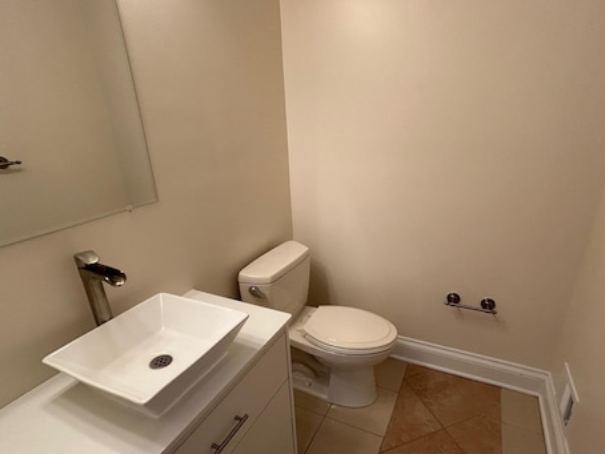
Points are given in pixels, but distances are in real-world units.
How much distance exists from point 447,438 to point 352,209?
3.89ft

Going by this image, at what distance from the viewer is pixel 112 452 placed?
700 millimetres

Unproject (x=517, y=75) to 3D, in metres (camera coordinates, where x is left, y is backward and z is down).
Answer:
(-0.85, -1.28, -0.59)

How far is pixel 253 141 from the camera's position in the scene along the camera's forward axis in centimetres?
160

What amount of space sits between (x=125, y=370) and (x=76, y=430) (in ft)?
0.58

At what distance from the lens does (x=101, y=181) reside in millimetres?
1055

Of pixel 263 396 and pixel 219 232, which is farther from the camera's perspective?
pixel 219 232

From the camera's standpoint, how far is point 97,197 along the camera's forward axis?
104 centimetres

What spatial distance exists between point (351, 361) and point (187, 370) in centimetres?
87

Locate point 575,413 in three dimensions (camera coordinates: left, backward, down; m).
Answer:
(-1.04, -1.14, 0.71)

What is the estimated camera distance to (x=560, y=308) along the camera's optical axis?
1.44m

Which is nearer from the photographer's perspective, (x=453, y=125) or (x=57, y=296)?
(x=57, y=296)

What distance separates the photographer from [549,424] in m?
1.36

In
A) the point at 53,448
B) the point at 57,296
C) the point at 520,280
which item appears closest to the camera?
the point at 53,448

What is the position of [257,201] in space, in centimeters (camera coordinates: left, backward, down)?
(21, -167, -12)

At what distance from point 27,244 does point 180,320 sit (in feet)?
1.42

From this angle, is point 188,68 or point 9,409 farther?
point 188,68

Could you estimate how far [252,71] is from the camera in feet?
5.07

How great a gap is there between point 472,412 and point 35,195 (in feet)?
6.32

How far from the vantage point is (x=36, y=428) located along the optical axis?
0.78 meters

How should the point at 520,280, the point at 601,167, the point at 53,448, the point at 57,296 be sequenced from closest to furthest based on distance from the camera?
the point at 53,448
the point at 57,296
the point at 601,167
the point at 520,280

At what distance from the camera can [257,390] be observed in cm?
100

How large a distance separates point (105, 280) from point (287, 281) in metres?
0.82
